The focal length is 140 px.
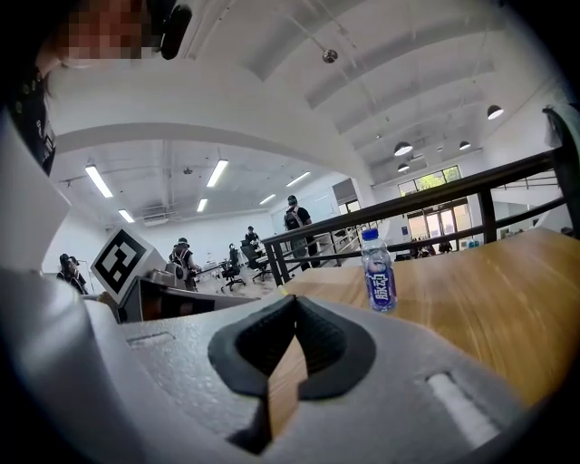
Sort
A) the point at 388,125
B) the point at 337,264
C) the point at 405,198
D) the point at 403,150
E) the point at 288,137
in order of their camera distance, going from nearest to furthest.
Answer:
1. the point at 405,198
2. the point at 288,137
3. the point at 337,264
4. the point at 403,150
5. the point at 388,125

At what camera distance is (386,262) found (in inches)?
10.45

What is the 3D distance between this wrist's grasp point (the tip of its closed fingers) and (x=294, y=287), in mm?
560

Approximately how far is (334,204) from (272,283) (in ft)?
11.765

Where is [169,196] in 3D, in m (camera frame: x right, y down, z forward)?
(-4.338, -1.174, 3.852)

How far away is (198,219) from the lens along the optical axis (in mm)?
4959

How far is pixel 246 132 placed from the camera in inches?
53.44

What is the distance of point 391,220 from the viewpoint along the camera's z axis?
16.954ft

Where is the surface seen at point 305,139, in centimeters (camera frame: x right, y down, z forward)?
(24.5, -161.1, 218.7)

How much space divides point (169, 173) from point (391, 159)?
7.669 metres

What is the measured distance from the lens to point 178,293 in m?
0.096

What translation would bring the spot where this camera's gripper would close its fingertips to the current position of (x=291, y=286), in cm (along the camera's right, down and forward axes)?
(0.3, 22.9, 53.4)

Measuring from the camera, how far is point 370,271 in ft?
0.923

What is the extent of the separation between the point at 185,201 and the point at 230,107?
499.2 centimetres

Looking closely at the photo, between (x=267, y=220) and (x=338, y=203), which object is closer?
(x=338, y=203)

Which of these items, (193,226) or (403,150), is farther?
(193,226)

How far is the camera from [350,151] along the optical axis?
389.3cm

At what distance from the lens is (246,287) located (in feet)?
10.271

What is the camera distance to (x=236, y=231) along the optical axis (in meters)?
5.558

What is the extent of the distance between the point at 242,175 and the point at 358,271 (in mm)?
4790

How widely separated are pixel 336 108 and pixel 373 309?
418.9 cm

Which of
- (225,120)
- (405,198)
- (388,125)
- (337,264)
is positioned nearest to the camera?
(405,198)

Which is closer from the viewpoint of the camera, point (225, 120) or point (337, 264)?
point (225, 120)

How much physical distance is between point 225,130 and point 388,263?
5.657 feet

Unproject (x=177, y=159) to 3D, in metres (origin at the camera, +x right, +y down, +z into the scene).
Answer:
(-2.923, -1.764, 2.662)

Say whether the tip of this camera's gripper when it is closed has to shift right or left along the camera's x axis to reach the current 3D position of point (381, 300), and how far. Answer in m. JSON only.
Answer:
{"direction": "right", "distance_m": 0.218}

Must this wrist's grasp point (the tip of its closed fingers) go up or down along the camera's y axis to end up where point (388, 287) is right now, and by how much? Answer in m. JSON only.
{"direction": "down", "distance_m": 0.082}
